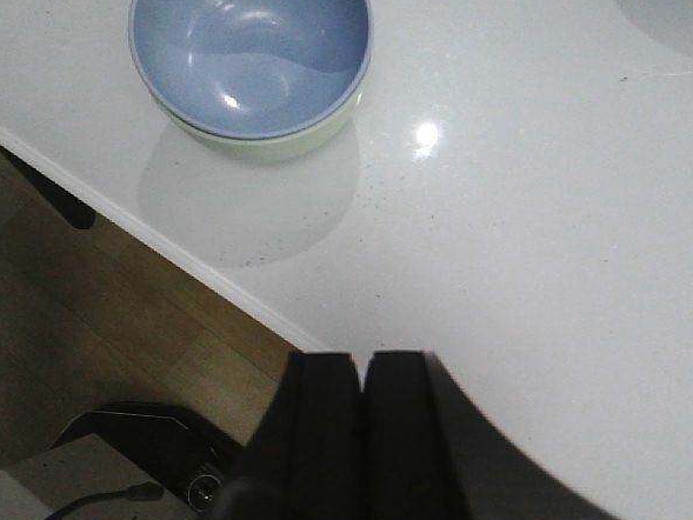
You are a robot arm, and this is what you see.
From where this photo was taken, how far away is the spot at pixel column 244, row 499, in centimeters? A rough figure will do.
Around 7 cm
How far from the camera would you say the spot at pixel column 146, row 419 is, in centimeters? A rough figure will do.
Around 103 cm
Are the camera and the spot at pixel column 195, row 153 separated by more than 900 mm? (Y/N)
N
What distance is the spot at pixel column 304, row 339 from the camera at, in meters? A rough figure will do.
Around 0.33 m
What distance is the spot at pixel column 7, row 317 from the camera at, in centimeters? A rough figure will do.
Around 127 cm
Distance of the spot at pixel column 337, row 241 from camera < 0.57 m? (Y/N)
Y
